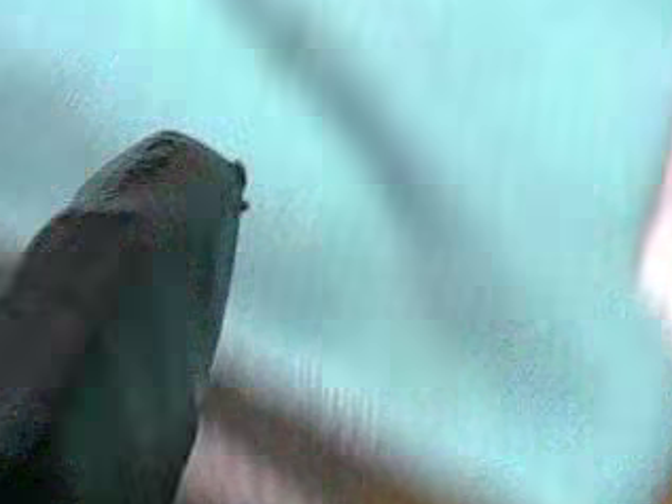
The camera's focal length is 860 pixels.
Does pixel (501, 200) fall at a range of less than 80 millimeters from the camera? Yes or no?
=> No.
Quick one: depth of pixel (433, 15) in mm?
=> 188
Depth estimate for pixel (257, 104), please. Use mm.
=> 175
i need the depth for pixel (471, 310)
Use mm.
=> 161
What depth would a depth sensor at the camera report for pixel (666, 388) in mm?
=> 152
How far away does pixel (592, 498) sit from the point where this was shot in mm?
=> 156
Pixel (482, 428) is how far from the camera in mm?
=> 161
